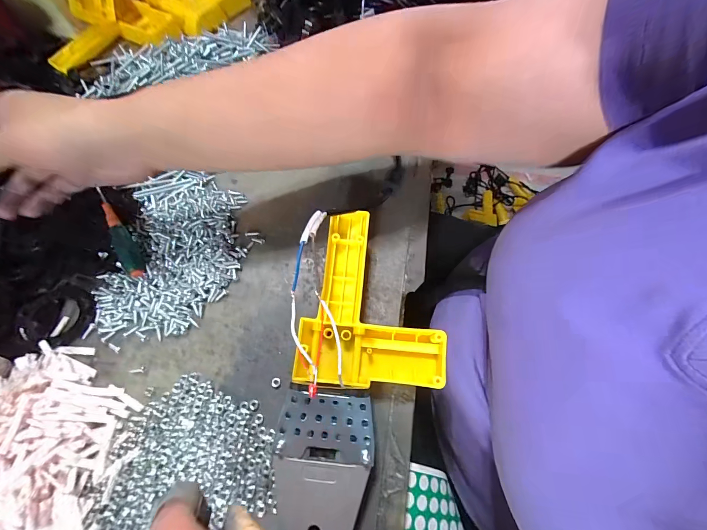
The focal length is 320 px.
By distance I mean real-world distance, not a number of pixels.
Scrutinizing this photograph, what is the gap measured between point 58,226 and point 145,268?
90 mm

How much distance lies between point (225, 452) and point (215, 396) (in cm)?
4.2

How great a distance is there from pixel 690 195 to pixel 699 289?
0.145 feet

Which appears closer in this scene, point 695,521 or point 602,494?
point 695,521

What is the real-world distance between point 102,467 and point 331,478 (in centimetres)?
17.1

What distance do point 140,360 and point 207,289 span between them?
78mm

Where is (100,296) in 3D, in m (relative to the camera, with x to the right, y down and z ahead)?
(-0.232, 0.029, 0.295)

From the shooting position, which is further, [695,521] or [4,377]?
[4,377]

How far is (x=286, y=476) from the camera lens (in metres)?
0.222

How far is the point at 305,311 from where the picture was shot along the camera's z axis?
0.292m

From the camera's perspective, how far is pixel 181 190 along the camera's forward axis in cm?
34.0

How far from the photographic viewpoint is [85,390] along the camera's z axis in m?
0.255

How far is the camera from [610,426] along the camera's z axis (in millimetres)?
161

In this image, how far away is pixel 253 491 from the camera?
0.234 meters

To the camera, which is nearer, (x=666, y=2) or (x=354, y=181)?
(x=666, y=2)

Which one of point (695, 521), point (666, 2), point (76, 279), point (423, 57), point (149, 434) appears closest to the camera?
point (695, 521)

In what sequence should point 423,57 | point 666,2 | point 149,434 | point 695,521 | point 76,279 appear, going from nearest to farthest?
point 695,521
point 666,2
point 423,57
point 149,434
point 76,279

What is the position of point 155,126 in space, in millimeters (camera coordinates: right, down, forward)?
(-136, -95, 221)

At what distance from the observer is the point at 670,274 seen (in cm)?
15.6

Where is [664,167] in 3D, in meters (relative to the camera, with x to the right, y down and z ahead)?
(0.160, -0.050, 0.166)

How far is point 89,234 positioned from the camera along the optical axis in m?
0.308

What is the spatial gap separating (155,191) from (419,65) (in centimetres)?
28.3

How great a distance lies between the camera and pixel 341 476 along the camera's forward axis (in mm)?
221
